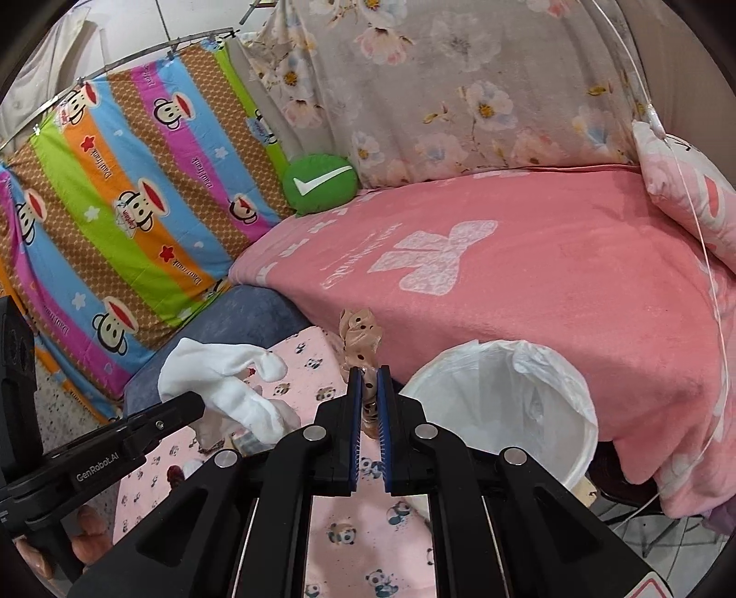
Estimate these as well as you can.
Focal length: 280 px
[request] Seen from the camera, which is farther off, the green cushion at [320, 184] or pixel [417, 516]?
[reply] green cushion at [320, 184]
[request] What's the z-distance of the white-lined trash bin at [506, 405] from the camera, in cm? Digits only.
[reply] 40.3
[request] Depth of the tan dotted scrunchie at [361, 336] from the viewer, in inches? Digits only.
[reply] 5.3
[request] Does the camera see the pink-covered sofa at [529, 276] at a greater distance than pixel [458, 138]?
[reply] No.
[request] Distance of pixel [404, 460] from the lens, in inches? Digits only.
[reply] 2.8
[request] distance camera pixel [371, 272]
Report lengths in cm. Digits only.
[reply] 58.5
